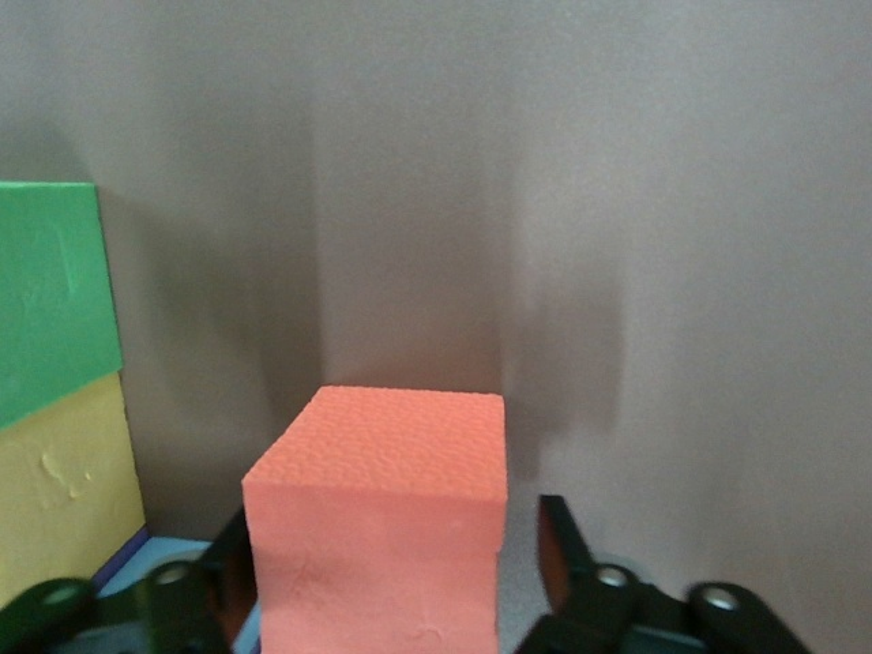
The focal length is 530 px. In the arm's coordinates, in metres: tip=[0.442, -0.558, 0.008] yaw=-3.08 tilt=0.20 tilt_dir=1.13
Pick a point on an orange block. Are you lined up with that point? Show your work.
Orange block: at (383, 523)
Going straight down, the gripper lands at: (407, 532)
Offset right in the picture ≈ 0.003 m
Offset up in the picture ≈ 0.035 m
Picture right, in the arm's axes = (cos(yaw), sin(yaw)) = (cos(-3.08), sin(-3.08)) = (-0.998, -0.062)
Picture up, in the arm's axes = (-sin(yaw), cos(yaw)) = (0.062, -0.998)
Move = offset right × picture right + offset up × picture up = 0.003 × (-0.998, -0.062) + 0.035 × (0.062, -0.998) = (-0.001, -0.035) m
Target = tip + move = (0.442, -0.558) + (-0.001, -0.035) = (0.441, -0.593) m
Distance to move = √((-0.001)² + (-0.035)²) = 0.035 m
Lined up (within 0.02 m)? 0.035 ≥ 0.02, so no
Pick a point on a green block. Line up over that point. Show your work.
Green block: at (53, 294)
Going straight down, the gripper lands at: (407, 532)
Offset right in the picture ≈ -0.098 m
Offset up in the picture ≈ 0.076 m
Picture right, in the arm's axes = (cos(yaw), sin(yaw)) = (cos(-3.08), sin(-3.08)) = (-0.998, -0.062)
Picture up, in the arm's axes = (-sin(yaw), cos(yaw)) = (0.062, -0.998)
Move = offset right × picture right + offset up × picture up = -0.098 × (-0.998, -0.062) + 0.076 × (0.062, -0.998) = (0.103, -0.070) m
Target = tip + move = (0.442, -0.558) + (0.103, -0.070) = (0.545, -0.628) m
Distance to move = √(0.103² + (-0.070)²) = 0.125 m
Lined up before the move (within 0.02 m)? 0.125 ≥ 0.02, so no
